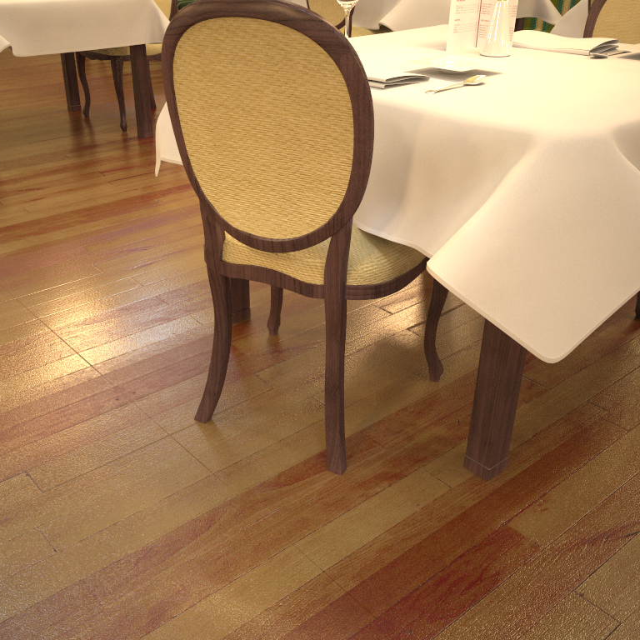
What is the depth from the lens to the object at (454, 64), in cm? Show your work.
Edges: (404, 63), (505, 67)
True span across the view ~ 22.6 cm
Span in the image = sqrt((505 - 404)**2 + (67 - 63)**2) = 101 px
Focal length ~ 740 px
Distance from the camera = focal length * true span / span in the image = 740 * 22.6 / 101 = 165.6 cm
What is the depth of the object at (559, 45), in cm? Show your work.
Edges: (513, 38), (617, 48)
True span across the view ~ 27.8 cm
Span in the image = sqrt((617 - 513)**2 + (48 - 38)**2) = 104 px
Distance from the camera = focal length * true span / span in the image = 740 * 27.8 / 104 = 197.8 cm
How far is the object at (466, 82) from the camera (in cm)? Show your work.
Edges: (426, 91), (484, 80)
True span across the view ~ 12.1 cm
Span in the image = sqrt((484 - 426)**2 + (91 - 80)**2) = 59 px
Distance from the camera = focal length * true span / span in the image = 740 * 12.1 / 59 = 151.8 cm
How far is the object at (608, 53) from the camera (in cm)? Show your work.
Edges: (591, 57), (628, 50)
True span across the view ~ 9.3 cm
Span in the image = sqrt((628 - 591)**2 + (57 - 50)**2) = 38 px
Distance from the camera = focal length * true span / span in the image = 740 * 9.3 / 38 = 181.1 cm
